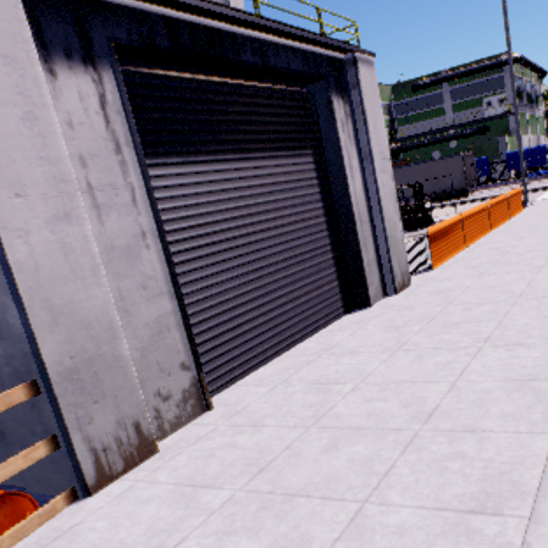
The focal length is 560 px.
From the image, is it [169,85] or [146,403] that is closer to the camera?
[146,403]

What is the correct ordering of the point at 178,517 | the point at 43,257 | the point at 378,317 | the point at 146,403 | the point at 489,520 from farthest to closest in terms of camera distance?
the point at 378,317
the point at 146,403
the point at 43,257
the point at 178,517
the point at 489,520

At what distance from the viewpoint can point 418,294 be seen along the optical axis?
11453mm

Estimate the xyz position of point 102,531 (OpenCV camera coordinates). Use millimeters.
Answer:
(-1419, 2183, 4755)

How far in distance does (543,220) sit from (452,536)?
18340 millimetres

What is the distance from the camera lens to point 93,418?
18.5ft

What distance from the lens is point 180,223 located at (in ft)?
25.2

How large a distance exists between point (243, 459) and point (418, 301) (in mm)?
6315

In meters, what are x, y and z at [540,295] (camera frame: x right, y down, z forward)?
(4.55, 0.38, 9.06)

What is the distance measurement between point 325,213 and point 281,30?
10.3 ft

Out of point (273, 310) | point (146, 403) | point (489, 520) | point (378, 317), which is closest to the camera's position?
point (489, 520)

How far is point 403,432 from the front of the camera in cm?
516

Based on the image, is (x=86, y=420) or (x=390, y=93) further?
(x=390, y=93)

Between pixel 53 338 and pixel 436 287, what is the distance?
8.38 m

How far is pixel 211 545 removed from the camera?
4099 mm

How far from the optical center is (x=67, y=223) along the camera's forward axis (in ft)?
18.9

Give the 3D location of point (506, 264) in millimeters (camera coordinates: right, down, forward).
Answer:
(5444, -212, 12569)

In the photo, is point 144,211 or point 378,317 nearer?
point 144,211

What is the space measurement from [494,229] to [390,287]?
961cm

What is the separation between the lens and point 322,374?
7.57 m

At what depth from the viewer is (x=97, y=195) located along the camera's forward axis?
6.35 metres

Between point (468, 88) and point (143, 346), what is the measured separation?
2996 inches

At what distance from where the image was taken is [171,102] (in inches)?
310
